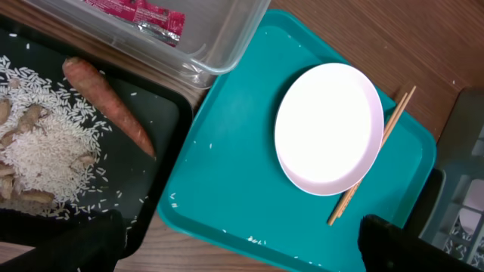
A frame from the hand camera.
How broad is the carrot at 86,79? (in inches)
0.9 in
